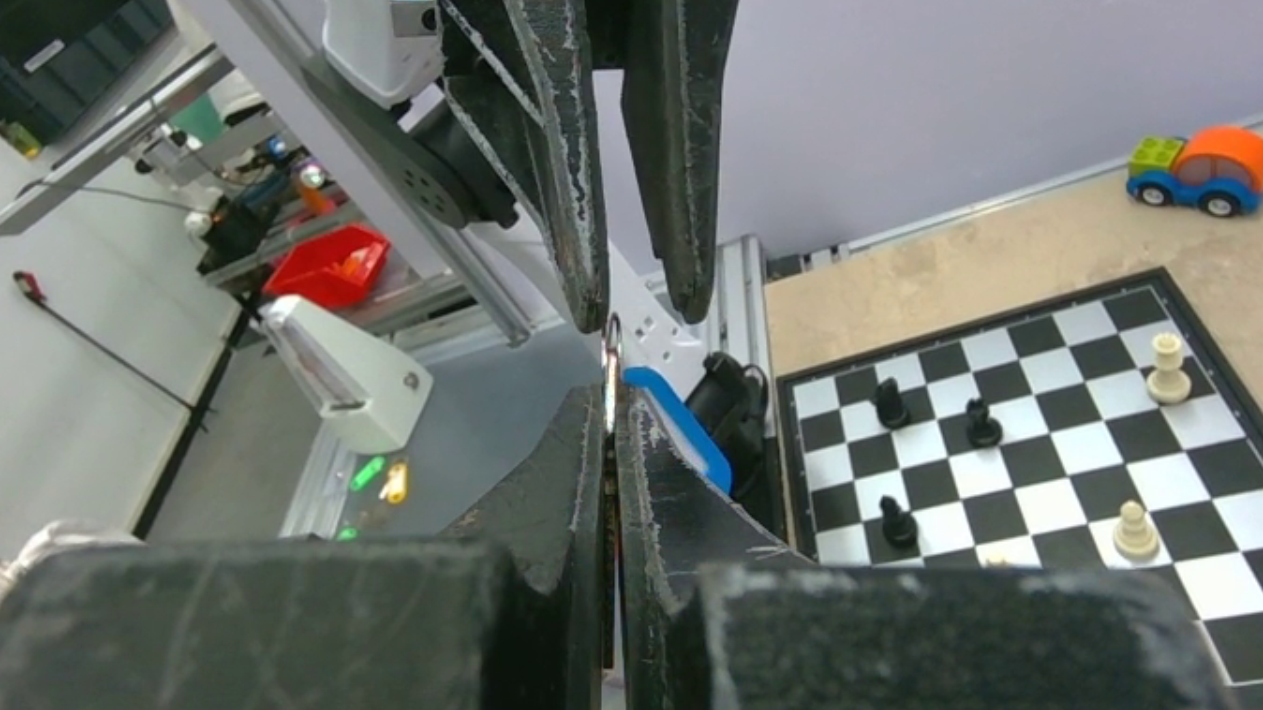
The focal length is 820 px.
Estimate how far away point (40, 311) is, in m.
2.44
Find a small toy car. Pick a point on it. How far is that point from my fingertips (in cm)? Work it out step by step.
Where the fingertips would meet: at (607, 446), depth ≈ 14.8 cm
Small toy car: at (1213, 169), depth ≈ 64.2 cm
Forward = object depth - fingertip depth = 64.2 - 14.8 = 49.4 cm
Right of the fingertips ≈ 47.7 cm
Down from the fingertips ≈ -13.2 cm
Total distance = √(forward² + right² + down²) = √(49.4² + 47.7² + (-13.2)²) = 69.9 cm
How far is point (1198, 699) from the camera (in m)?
0.03
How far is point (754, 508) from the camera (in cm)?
64.7
